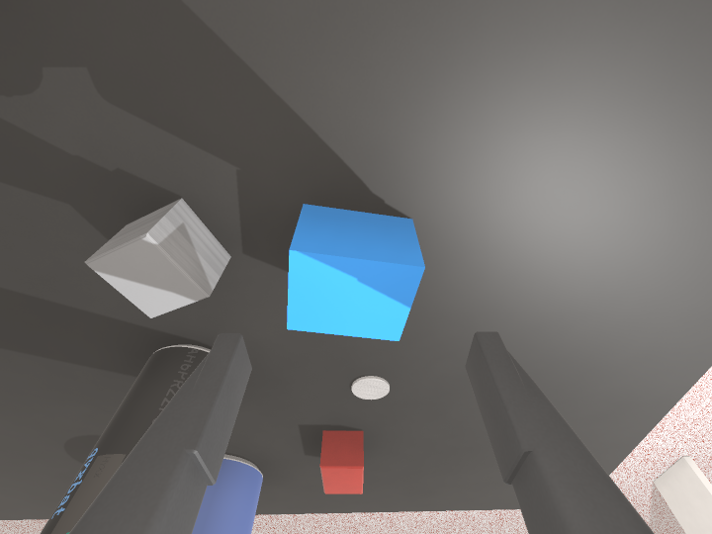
Is the coin at (370, 388) nearer than 0.09 m to the camera or not? Yes or no?
no
I wonder if the surface at (18, 204) is further away from the camera than the block at (352, 273). Yes or no?
yes
Quick one: the surface at (607, 47) or the surface at (529, 309), which is farther out from the camera?
the surface at (529, 309)
How far back from the lens is the surface at (104, 25)? (in m)
approx. 0.100 m
Give me the depth of the surface at (171, 112). (in m)
approx. 0.115 m
Depth to the surface at (252, 22), please. (in m)
approx. 0.099 m
